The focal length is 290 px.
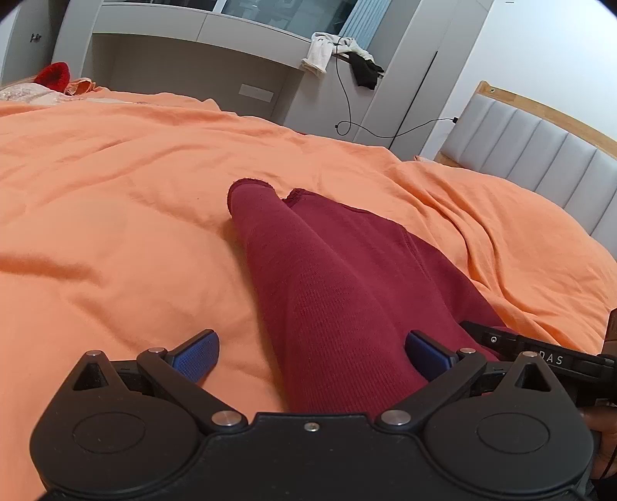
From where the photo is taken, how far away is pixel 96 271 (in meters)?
0.135

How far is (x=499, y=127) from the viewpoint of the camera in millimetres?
1115

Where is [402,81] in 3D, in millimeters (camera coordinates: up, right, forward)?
(1236, 558, 1585)

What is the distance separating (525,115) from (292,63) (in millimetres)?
1289

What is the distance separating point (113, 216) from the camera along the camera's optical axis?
0.177 meters

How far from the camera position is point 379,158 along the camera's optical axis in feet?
1.937

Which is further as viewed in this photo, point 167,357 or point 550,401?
point 167,357

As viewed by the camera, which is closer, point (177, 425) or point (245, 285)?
point (177, 425)

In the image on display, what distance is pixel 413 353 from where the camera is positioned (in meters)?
0.126

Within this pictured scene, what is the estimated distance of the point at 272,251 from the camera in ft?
0.559

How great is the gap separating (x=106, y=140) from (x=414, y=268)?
0.377m

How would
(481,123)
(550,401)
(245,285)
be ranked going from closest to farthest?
(550,401) < (245,285) < (481,123)

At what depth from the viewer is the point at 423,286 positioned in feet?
0.784

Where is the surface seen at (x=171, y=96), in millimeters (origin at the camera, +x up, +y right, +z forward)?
(655, -566, 863)

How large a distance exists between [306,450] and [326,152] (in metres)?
0.548

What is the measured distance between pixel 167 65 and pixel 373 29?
155.5cm

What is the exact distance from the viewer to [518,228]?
0.496 meters
